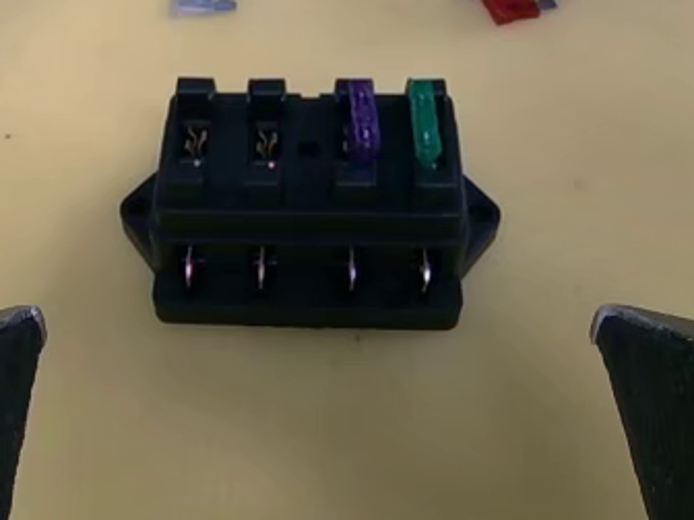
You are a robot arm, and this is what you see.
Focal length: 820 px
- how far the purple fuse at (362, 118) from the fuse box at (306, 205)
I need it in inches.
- 0.8 in
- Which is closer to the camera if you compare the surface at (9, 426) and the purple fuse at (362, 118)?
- the surface at (9, 426)
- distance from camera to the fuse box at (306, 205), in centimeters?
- 16.0 cm
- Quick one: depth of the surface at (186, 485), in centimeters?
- 14.9 cm
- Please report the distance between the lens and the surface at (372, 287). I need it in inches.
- 6.6 in
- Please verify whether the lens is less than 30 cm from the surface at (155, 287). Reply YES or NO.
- YES
